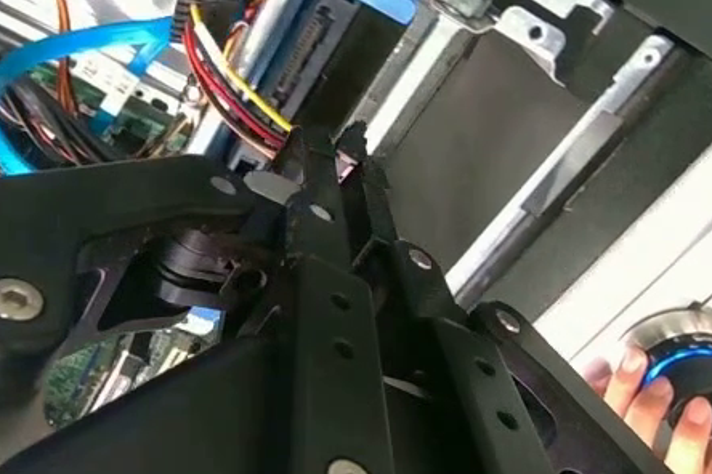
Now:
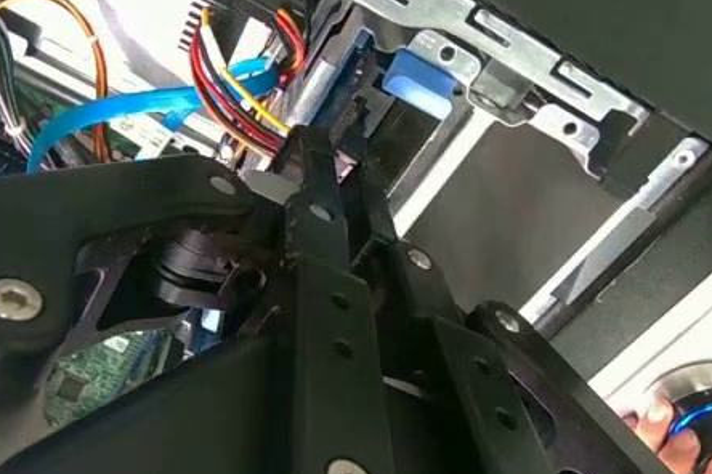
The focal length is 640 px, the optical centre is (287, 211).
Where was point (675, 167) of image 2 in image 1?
[641, 67]
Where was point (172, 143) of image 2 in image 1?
[139, 96]
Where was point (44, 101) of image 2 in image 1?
[6, 54]
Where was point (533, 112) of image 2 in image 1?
[498, 19]
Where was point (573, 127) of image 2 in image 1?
[538, 31]
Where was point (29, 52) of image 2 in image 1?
out of view
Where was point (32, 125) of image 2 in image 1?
out of view
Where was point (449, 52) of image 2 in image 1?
out of view
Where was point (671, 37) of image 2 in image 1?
out of view
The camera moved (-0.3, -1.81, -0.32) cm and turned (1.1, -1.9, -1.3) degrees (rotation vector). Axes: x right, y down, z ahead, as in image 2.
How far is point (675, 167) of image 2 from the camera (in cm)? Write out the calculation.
In image 1: (641, 67)
Lens distortion: small
Without the rotation = (641, 67) rotated by (-1.1, 1.9, 1.3) degrees = (671, 86)
Shift in y = 86 - 167 = -81 px
Pixels from centre = 86 - 211 = -125 px
Depth = (focal length * move down - pixels from centre * move ahead) / shift = (640 * (-1.81) - (-125) * (-0.32)) / (-81) = (-1158.4 - 40) / (-81) = -1198.4 / (-81) = 14.8 cm
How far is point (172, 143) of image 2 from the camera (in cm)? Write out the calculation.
In image 1: (139, 96)
Lens distortion: small
Without the rotation = (139, 96) rotated by (-1.1, 1.9, 1.3) degrees = (164, 106)
Shift in y = 106 - 143 = -37 px
Pixels from centre = 106 - 211 = -105 px
Depth = (focal length * move down - pixels from centre * move ahead) / shift = (640 * (-1.81) - (-105) * (-0.32)) / (-37) = (-1158.4 - 33.6) / (-37) = -1192 / (-37) = 32.2 cm
